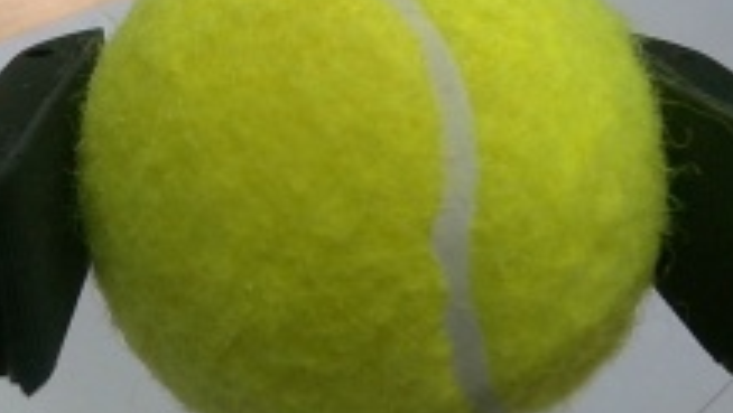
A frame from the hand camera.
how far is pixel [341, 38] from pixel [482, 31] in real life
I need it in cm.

1.4 centimetres.

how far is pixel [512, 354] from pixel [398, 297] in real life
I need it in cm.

1.4 centimetres.

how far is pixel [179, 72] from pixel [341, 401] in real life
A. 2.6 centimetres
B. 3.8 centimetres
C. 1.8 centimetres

B

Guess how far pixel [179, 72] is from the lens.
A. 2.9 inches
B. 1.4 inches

A

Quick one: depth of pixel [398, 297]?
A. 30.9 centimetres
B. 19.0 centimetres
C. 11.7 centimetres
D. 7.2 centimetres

D

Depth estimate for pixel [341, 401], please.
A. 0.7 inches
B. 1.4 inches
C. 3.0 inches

C

